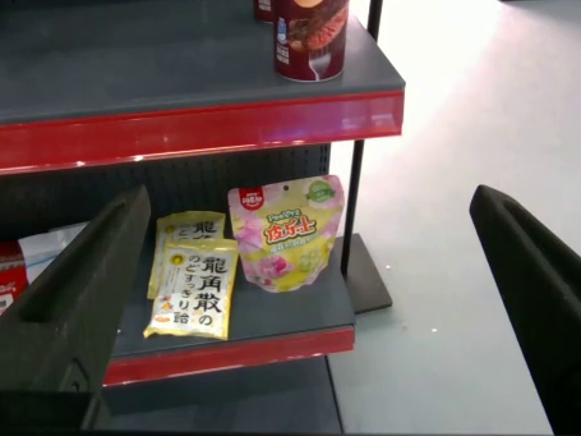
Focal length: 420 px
**Question:** Quick one: depth of the spot at pixel (571, 79) in m? Round it.
**Answer:** Depth: 2.3 metres.

**Question:** How far does the spot at pixel (239, 160) lie from the point of view of this shot in m? Round it.
**Answer:** I'd say 0.8 metres.

**Question:** The spot at pixel (350, 265) and the spot at pixel (95, 44): which one is nearer to the camera?
**Answer:** The spot at pixel (95, 44) is closer to the camera.

